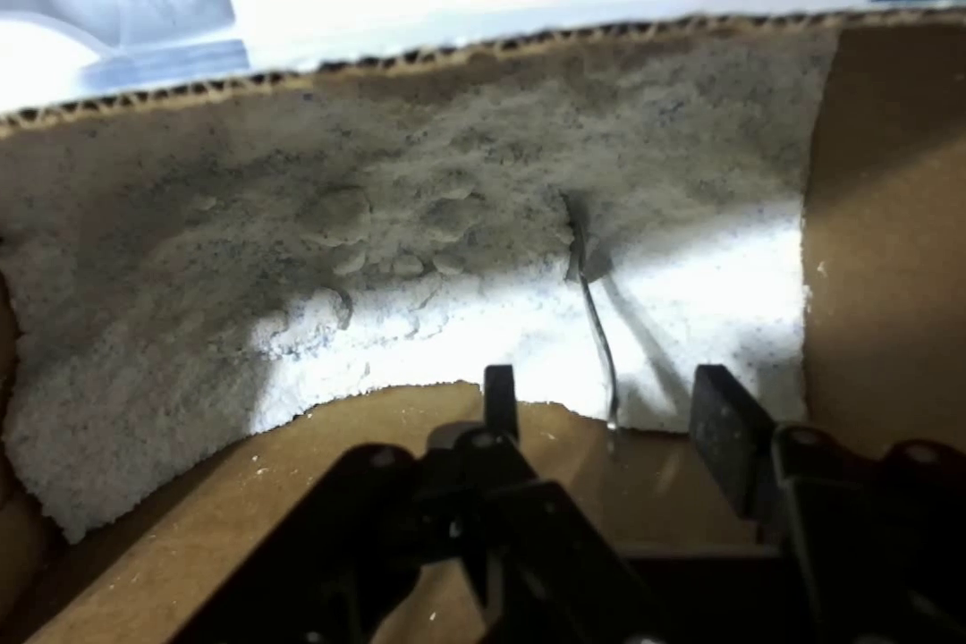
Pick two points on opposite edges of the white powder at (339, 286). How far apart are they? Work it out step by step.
Actual size ≈ 27.8 cm
Endpoints: (19, 341), (801, 207)
Size in the image = √((801 − 19)² + (341 − 207)²) = 793 px
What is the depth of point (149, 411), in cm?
25.2
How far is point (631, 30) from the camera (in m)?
0.098
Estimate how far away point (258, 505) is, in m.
0.240
